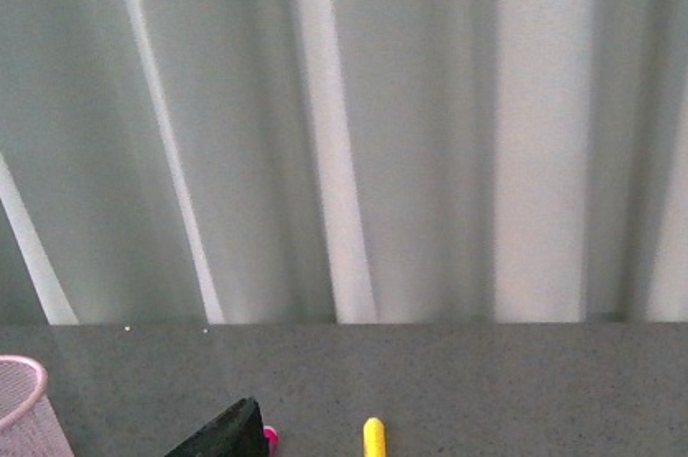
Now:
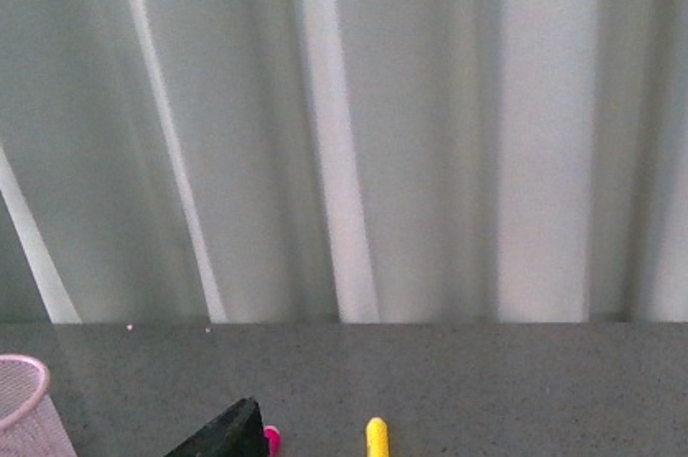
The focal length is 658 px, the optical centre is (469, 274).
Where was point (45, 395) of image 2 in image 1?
[42, 396]
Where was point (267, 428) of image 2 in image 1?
[266, 428]
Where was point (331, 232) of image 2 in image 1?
[328, 233]
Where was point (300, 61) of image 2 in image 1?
[297, 63]
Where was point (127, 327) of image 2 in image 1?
[125, 329]
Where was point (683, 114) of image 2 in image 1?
[679, 114]
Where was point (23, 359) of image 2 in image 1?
[21, 360]
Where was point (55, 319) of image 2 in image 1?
[52, 321]
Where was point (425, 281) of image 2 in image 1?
[422, 282]
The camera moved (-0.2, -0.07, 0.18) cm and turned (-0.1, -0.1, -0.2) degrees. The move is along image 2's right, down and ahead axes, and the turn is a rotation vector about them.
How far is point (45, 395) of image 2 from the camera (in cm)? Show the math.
In image 1: (42, 396)
Lens distortion: small
Without the rotation = (42, 396) rotated by (0.1, 0.1, 0.2) degrees = (43, 393)
Parallax in x = 43 - 45 = -2 px, too small to triangulate
Depth ≈ 40.8 cm
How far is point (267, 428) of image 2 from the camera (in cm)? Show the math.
In image 1: (266, 428)
Lens distortion: small
Without the rotation = (266, 428) rotated by (0.1, 0.1, 0.2) degrees = (267, 426)
Parallax in y = 426 - 428 = -2 px, too small to triangulate
Depth ≈ 51.9 cm
